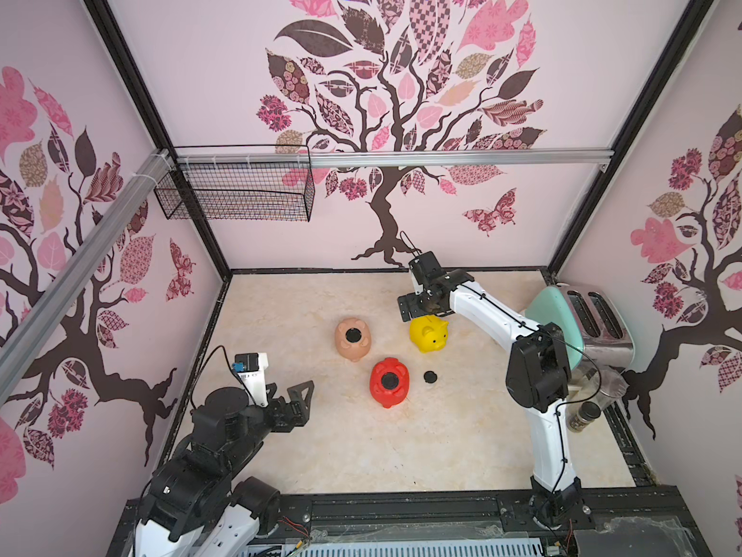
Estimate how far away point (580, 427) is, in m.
0.847
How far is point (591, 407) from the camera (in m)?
0.812
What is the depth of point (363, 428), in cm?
88.4
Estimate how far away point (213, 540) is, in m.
0.579
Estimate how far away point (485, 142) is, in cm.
94.4
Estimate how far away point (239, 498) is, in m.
0.648
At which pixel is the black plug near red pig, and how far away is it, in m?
(389, 380), 0.866 m
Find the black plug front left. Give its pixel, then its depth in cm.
(353, 335), 95.1 cm
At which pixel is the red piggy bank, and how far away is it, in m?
(389, 380), 0.866 m
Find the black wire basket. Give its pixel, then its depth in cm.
(275, 193), 82.5 cm
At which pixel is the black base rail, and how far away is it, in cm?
(656, 518), 74.6 cm
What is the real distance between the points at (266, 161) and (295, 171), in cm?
7.5
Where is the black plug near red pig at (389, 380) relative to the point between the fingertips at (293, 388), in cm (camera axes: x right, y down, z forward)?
19.6, 2.6, 18.3
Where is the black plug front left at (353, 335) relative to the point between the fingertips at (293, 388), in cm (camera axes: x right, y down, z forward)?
9.9, -7.9, 26.8
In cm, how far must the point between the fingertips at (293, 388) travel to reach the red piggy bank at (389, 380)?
27.0
